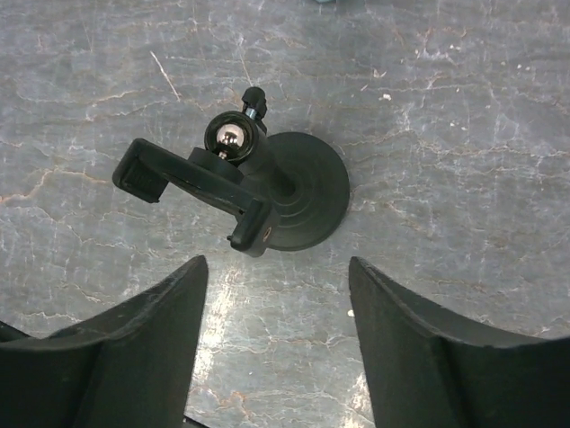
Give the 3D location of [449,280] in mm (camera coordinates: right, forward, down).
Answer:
(143, 305, 57)

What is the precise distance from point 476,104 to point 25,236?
48.2 centimetres

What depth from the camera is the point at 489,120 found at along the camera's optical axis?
313 millimetres

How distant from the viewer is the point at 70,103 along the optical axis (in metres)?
0.39

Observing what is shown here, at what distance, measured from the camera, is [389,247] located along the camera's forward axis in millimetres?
316

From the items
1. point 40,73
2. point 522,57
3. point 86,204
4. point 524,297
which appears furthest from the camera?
point 40,73

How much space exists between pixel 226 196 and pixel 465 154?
0.835ft

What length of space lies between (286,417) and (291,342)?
0.222ft

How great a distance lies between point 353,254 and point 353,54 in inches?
7.62

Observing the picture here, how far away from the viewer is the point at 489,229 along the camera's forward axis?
0.30m

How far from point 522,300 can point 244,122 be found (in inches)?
10.95

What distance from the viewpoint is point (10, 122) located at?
403mm

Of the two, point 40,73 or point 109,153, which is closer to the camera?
point 109,153

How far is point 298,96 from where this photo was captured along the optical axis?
346mm

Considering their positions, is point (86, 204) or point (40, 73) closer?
point (86, 204)

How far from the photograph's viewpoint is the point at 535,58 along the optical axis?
1.025 ft

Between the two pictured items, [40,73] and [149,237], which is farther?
[40,73]

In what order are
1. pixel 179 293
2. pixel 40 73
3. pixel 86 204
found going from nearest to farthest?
pixel 179 293
pixel 86 204
pixel 40 73

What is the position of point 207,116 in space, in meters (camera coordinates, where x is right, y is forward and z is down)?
(-0.080, 0.361, -0.100)

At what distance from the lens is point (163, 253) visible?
35.3 centimetres

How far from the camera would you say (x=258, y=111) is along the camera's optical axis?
18.0 centimetres

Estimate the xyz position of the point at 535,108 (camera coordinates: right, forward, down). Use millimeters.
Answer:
(220, 308, -93)

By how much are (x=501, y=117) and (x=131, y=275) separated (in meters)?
0.38
